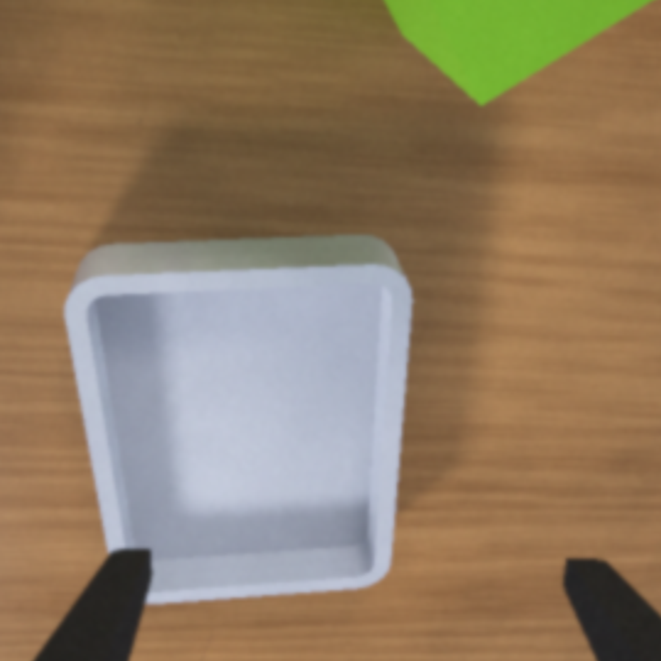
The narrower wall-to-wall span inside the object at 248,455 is 9.4 cm.
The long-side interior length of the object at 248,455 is 12.9 cm.
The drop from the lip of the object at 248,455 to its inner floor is 1.7 cm.
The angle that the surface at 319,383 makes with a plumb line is 90°.
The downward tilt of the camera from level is 59°.
